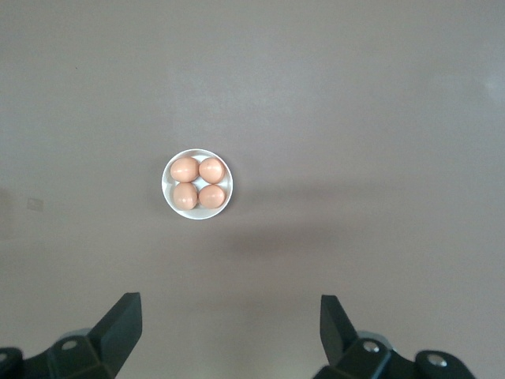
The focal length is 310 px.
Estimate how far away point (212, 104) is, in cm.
53.8
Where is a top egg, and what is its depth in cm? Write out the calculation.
Position in the image: (211, 170)
Edges: (202, 161), (221, 179)
Span in pixels = √((221 − 202)² + (179 − 161)²) = 26 px
Real span ≈ 4.3 cm
Distance from the camera = focal length × real span / span in pixels = 310 × 4.3 / 26 = 51.3 cm
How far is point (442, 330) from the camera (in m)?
0.599
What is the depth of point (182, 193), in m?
0.515
